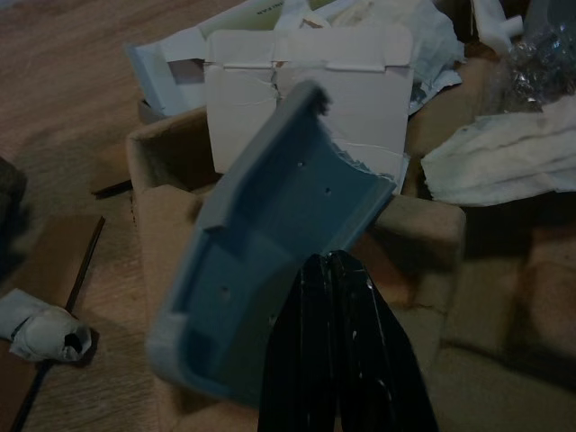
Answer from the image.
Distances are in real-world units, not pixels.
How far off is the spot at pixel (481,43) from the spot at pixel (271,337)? Estimated: 6.3 in.
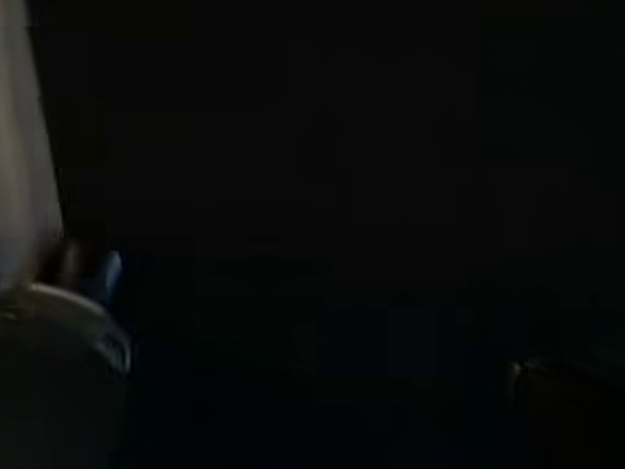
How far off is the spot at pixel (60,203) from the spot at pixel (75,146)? Estimated: 1.7 in.
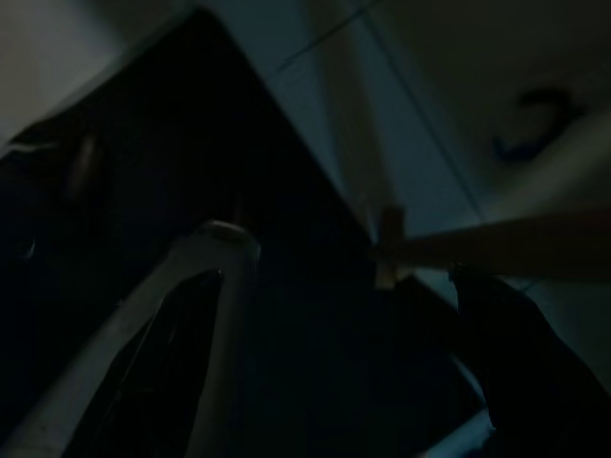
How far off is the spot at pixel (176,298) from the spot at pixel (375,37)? Estimated: 24.8 in.
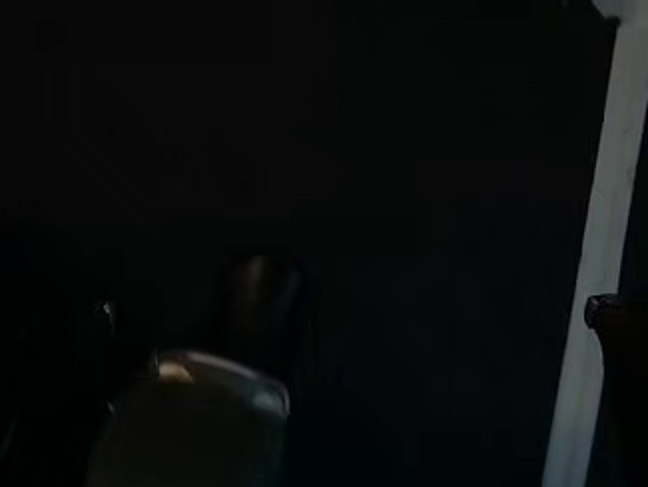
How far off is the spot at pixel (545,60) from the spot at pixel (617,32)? Estimated: 2.6 in.
